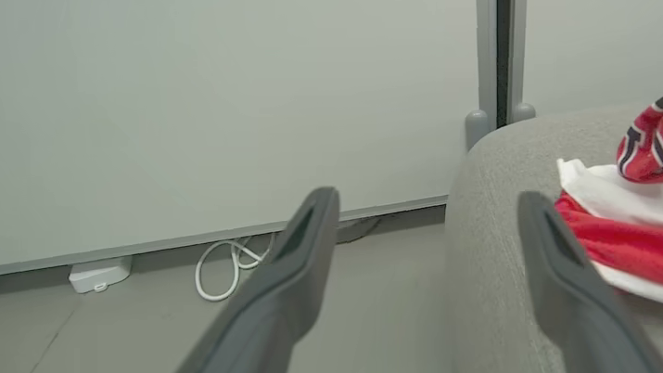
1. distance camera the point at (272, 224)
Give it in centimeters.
The camera is 83.4 centimeters from the point at (272, 224).
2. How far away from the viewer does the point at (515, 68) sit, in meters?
That's 0.660 meters.
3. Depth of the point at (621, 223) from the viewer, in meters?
0.216 meters from the camera.
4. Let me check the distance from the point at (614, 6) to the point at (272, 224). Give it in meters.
It comes to 0.659 meters.
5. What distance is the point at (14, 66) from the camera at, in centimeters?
Its depth is about 70.0 centimeters.
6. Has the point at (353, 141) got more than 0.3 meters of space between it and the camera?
Yes
